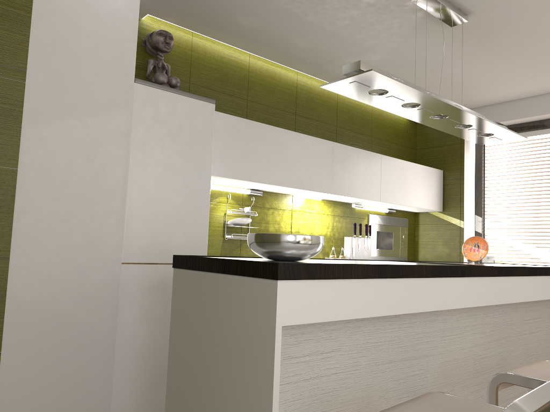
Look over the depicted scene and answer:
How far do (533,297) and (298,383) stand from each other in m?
1.69

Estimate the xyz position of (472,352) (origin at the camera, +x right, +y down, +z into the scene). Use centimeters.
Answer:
(111, 82, 267)

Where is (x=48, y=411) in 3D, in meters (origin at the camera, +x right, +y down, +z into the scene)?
(-1.08, 0.98, 2.27)

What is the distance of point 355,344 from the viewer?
201cm

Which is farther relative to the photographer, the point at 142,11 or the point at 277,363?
the point at 142,11

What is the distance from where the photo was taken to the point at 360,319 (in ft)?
6.69

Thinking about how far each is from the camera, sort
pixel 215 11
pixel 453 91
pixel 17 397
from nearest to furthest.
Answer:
pixel 17 397, pixel 215 11, pixel 453 91

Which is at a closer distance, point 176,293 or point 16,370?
point 176,293

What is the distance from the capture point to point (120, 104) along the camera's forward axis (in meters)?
2.57

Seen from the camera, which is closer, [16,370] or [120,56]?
[16,370]

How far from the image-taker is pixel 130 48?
2617 mm

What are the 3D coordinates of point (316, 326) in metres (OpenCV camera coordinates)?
(0.16, 0.47, 1.87)

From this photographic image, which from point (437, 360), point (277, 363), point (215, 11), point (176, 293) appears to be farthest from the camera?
point (215, 11)

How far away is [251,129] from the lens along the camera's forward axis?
10.9ft

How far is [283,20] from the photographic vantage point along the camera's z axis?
3.11m

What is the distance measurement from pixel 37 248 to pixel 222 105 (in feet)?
5.85

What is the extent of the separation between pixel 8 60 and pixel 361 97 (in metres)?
1.72

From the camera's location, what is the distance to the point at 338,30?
3.23 meters

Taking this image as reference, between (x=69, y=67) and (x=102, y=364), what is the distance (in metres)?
1.52

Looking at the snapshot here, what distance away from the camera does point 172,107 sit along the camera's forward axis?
2.78 m

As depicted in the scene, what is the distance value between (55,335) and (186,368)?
2.86ft

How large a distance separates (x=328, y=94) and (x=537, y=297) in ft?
8.04

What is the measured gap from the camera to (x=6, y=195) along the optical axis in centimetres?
219
